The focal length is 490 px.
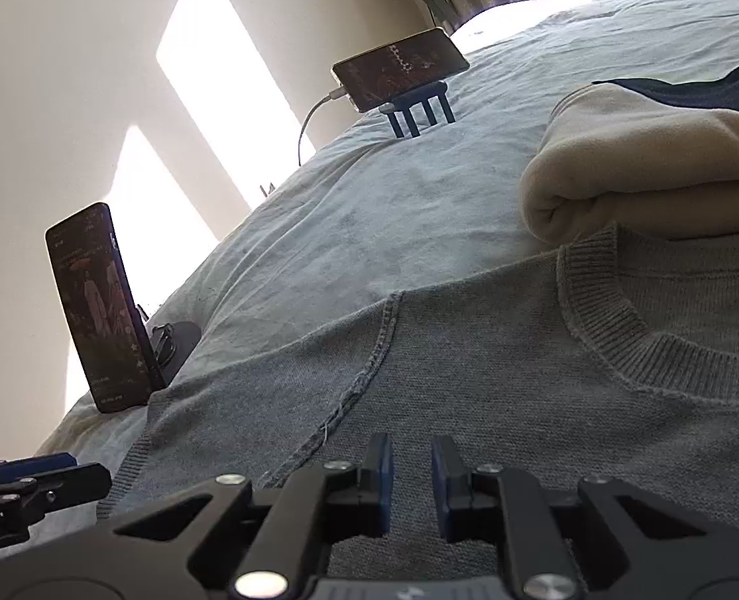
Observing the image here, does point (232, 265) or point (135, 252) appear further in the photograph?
point (135, 252)

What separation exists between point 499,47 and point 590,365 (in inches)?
32.21

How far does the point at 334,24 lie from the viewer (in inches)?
66.19

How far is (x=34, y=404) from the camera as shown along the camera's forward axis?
0.858 metres

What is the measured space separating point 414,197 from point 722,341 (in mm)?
286

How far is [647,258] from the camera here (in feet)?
0.672

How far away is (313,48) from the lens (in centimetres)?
159.7

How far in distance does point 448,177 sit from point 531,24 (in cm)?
73.4

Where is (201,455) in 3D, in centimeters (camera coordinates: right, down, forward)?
(-9.8, 8.8, 26.3)

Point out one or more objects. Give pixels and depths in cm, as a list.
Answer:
- grey sweater (534, 363): 19.8 cm

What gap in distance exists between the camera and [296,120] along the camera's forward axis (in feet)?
5.006

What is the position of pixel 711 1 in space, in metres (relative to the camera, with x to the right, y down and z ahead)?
(0.577, -0.536, 0.585)

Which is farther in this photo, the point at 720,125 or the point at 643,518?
the point at 720,125

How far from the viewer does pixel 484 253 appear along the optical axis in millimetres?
283

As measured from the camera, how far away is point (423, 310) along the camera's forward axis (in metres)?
0.256

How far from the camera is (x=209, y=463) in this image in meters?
0.255

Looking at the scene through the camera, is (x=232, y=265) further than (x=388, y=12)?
No

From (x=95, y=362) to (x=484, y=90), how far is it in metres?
0.560
